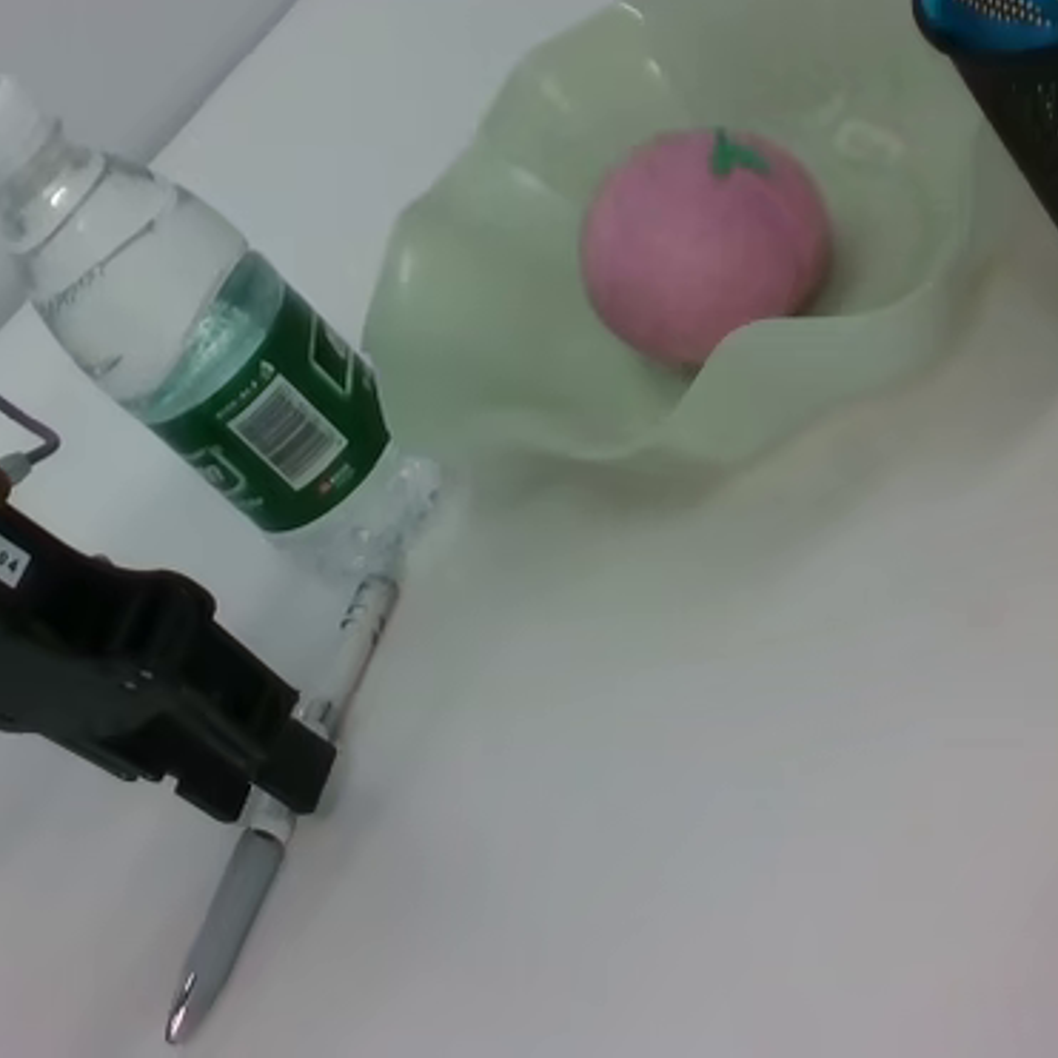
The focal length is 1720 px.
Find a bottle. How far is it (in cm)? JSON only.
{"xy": [155, 295], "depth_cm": 46.7}
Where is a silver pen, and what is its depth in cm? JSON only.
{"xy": [258, 856], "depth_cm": 45.0}
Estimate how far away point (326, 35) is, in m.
0.88
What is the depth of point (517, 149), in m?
0.54
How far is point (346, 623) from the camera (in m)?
0.50
